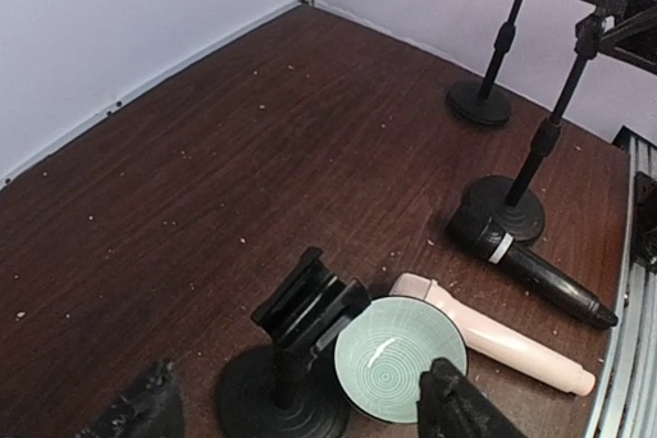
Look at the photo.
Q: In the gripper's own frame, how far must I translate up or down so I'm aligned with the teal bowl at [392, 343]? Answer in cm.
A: 21.2 centimeters down
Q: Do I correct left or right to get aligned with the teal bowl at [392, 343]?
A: right
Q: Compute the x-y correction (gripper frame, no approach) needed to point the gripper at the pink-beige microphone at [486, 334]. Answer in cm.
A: 17.1 centimeters to the right, then 20.4 centimeters down
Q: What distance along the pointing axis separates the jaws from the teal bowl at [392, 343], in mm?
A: 195 millimeters
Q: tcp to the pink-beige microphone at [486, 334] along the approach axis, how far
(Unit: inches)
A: 7.5 inches
